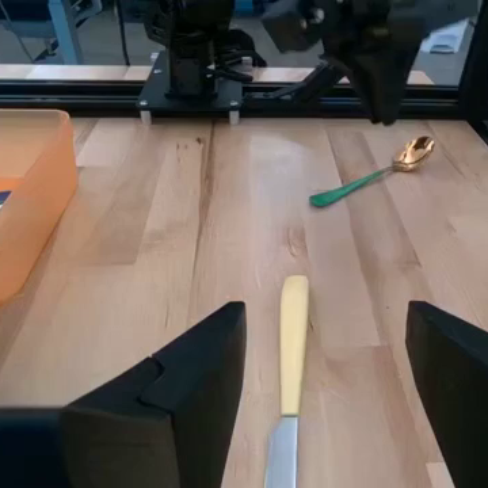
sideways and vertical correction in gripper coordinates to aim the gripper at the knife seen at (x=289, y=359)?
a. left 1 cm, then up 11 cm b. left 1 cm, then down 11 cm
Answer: b.
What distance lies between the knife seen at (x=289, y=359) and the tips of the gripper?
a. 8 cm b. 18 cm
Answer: b.
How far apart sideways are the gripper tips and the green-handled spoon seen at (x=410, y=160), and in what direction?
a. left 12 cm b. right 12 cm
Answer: b.
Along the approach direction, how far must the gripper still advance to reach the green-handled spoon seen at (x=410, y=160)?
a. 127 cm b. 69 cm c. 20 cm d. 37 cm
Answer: d.
